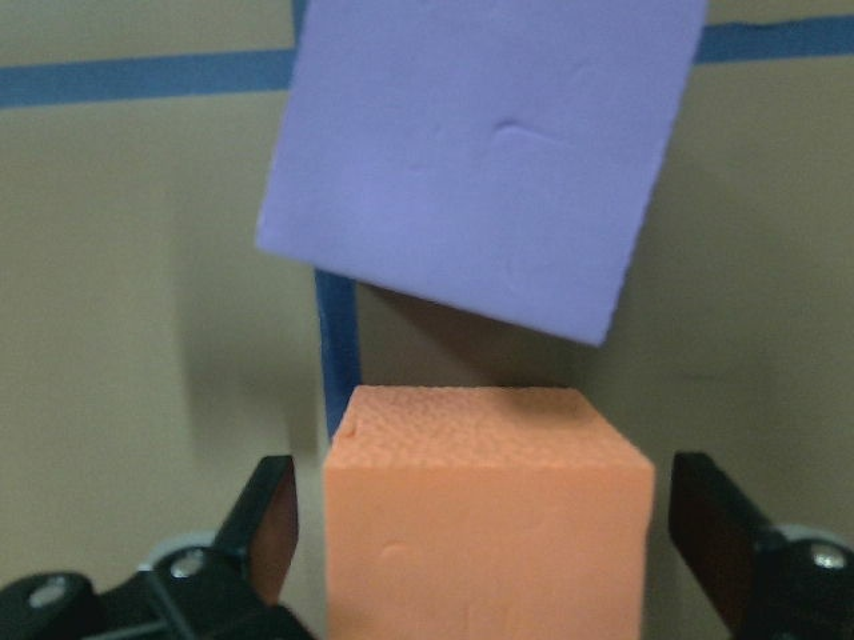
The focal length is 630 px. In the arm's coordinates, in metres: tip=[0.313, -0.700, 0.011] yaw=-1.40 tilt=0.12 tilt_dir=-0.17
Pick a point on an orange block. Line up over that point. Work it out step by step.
Orange block: pixel (487, 510)
Where the gripper would land: (482, 469)
Gap right in the image ≈ -0.003 m
Gap up in the image ≈ 0.009 m, ignoring height (the point only appears below the landing spot because of the viewpoint)
Image right, in the arm's axes = (cos(yaw), sin(yaw)) = (cos(-1.40), sin(-1.40)) = (0.170, -0.985)
Image up, in the arm's axes = (-sin(yaw), cos(yaw)) = (0.985, 0.170)
Move = gap right × image right + gap up × image up = -0.003 × (0.170, -0.985) + 0.009 × (0.985, 0.170) = (0.008, 0.004) m
Target = tip + move = (0.313, -0.700) + (0.008, 0.004) = (0.321, -0.696) m
Length of the move = √(0.008² + 0.004²) = 0.009 m
Already lined up (within 0.02 m)? 0.009 < 0.02, so yes
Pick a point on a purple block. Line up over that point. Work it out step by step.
Purple block: pixel (467, 163)
Where the gripper would land: (482, 469)
Gap right in the image ≈ -0.007 m
Gap up in the image ≈ 0.068 m
Image right, in the arm's axes = (cos(yaw), sin(yaw)) = (cos(-1.40), sin(-1.40)) = (0.170, -0.985)
Image up, in the arm's axes = (-sin(yaw), cos(yaw)) = (0.985, 0.170)
Move = gap right × image right + gap up × image up = -0.007 × (0.170, -0.985) + 0.068 × (0.985, 0.170) = (0.066, 0.018) m
Target = tip + move = (0.313, -0.700) + (0.066, 0.018) = (0.379, -0.682) m
Length of the move = √(0.066² + 0.018²) = 0.068 m
Already lined up (within 0.02 m)? 0.068 ≥ 0.02, so no
